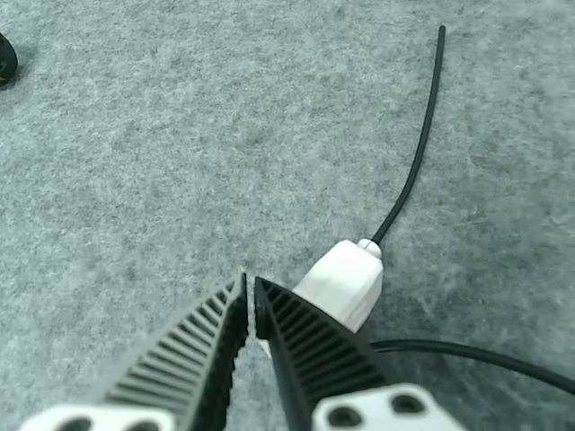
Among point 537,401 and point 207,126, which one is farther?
point 207,126

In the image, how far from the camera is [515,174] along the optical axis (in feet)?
0.66

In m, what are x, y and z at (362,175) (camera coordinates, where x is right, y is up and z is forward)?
(0.043, 0.020, 0.212)

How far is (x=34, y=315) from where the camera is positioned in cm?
20.3

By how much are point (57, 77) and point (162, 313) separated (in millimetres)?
163

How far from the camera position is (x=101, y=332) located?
19.7 centimetres

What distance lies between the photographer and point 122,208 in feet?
0.71

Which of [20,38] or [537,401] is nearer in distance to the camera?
[537,401]

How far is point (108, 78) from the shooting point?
0.25 meters

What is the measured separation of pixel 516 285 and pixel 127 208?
0.19 meters

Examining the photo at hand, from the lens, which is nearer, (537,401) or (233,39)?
(537,401)

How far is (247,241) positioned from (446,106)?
128 mm

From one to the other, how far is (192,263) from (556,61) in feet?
0.73

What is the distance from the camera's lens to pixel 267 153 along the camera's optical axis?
22.0 centimetres

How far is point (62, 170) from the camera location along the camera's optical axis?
0.743 ft

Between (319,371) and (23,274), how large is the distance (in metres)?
0.18

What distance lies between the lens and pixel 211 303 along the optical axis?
11.3 centimetres

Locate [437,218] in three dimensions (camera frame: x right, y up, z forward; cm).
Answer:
(7.6, -0.2, 19.7)

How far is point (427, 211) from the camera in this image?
19.9cm

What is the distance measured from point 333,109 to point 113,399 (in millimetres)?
184

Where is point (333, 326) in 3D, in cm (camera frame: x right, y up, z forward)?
(1.4, -2.8, 10.3)
